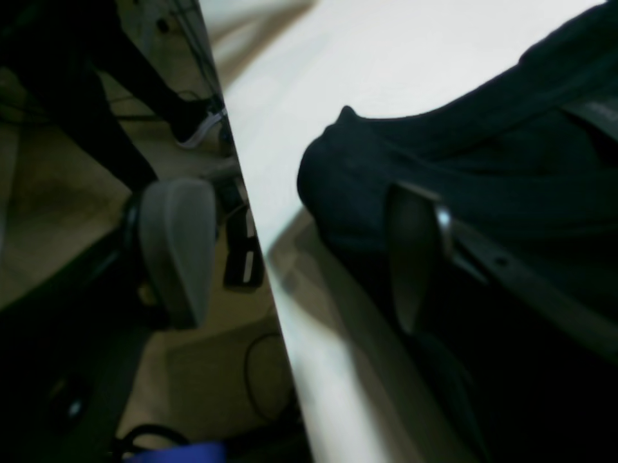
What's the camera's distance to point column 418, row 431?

~163 millimetres

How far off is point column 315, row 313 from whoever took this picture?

~192 millimetres

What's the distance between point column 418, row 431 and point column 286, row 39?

~282 millimetres

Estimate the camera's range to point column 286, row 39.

~282 millimetres

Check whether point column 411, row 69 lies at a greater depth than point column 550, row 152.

yes

